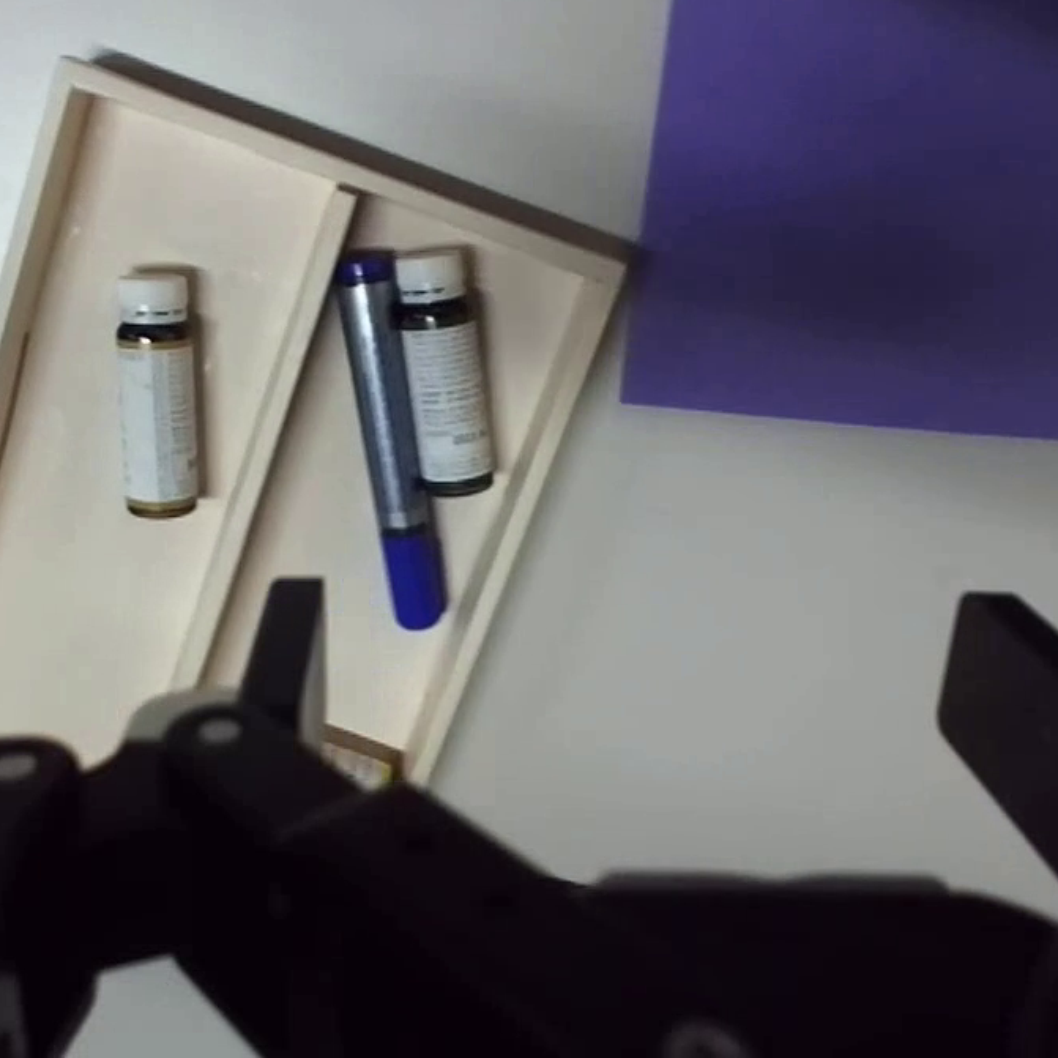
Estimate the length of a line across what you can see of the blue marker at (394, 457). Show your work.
True size ≈ 13.1 cm
Endpoints: (361, 251), (422, 629)
Size in the image = √((422 - 361)² + (629 - 251)²) = 383 px
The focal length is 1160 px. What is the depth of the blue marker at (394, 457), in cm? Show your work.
Depth = focal length × true size / size in the image = 1160 × 13.1 / 383 = 39.7 cm
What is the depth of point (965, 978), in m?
0.086
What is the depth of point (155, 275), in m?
0.380
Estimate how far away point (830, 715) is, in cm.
43.4
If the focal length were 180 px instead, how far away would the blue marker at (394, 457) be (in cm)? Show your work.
Depth = focal length × true size / size in the image = 180 × 13.1 / 383 = 6.2 cm
